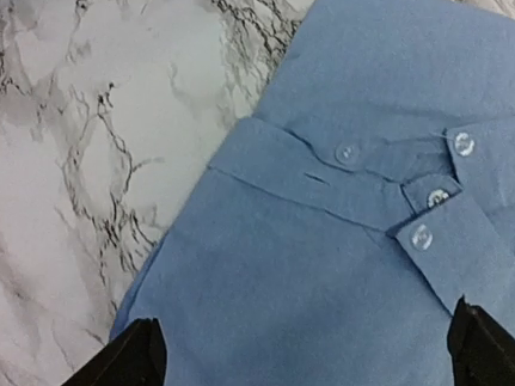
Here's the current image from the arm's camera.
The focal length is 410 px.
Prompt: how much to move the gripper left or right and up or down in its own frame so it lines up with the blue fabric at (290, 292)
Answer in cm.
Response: 0.3 centimetres left / 6.3 centimetres down

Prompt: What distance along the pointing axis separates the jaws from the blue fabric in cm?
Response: roughly 7.5 centimetres

